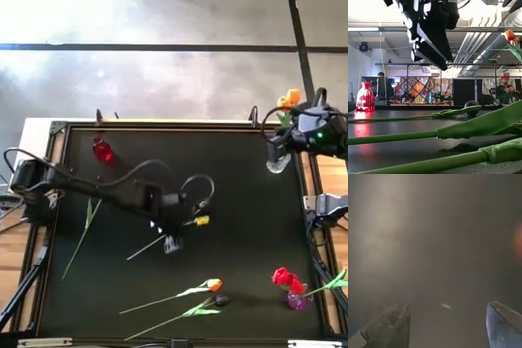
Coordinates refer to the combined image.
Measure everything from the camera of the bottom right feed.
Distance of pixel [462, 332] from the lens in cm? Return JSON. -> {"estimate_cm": 21.3}
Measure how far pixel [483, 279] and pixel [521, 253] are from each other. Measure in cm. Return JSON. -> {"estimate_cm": 4.9}
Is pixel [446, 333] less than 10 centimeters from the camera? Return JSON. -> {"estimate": false}
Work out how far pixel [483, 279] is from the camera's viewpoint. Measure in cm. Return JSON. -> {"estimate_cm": 22.6}
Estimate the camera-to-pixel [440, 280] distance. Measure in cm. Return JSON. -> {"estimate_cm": 21.3}
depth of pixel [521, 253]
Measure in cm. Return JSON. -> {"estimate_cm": 24.3}
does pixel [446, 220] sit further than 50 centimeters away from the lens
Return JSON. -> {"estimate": false}
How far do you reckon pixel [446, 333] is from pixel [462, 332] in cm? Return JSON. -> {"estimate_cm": 1.4}
